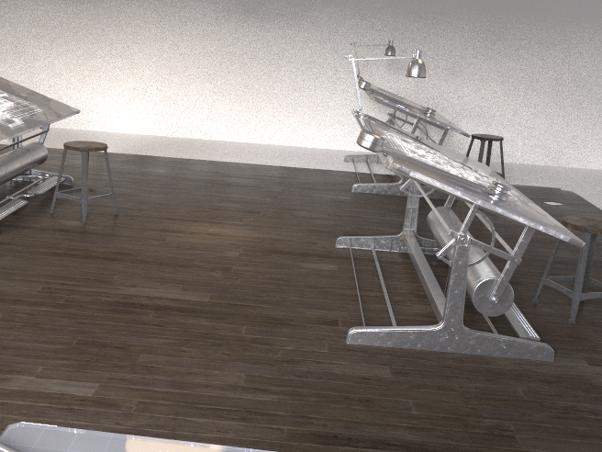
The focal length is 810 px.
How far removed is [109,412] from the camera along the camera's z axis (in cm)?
304

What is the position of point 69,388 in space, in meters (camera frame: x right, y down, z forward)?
(-0.92, 0.64, 3.21)

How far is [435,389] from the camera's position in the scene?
11.5ft

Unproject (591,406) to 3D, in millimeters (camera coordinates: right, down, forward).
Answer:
(1214, 754, 3492)

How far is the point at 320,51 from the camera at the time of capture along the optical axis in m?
9.82

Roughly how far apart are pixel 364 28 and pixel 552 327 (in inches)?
241

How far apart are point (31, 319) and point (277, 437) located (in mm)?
1532

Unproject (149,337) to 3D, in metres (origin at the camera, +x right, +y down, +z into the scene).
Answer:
(-0.71, 0.52, 3.78)

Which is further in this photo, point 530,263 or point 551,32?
point 551,32

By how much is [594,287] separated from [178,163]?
14.7ft

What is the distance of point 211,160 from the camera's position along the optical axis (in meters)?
8.64

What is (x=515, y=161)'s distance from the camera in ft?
33.2

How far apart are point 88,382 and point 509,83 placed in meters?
7.80

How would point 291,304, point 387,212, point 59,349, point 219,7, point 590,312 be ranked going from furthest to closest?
point 219,7 → point 387,212 → point 590,312 → point 291,304 → point 59,349

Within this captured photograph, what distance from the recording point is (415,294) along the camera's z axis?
187 inches

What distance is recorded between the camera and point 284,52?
9.82 meters

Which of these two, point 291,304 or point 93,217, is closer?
point 291,304

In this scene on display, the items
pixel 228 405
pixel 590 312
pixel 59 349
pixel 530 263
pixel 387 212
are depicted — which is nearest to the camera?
pixel 228 405

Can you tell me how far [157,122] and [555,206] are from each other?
491 cm

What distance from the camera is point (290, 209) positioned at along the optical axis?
261 inches

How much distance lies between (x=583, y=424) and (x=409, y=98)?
703 cm

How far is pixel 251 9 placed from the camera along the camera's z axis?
9.70m

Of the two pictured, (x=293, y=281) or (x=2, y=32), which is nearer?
(x=293, y=281)
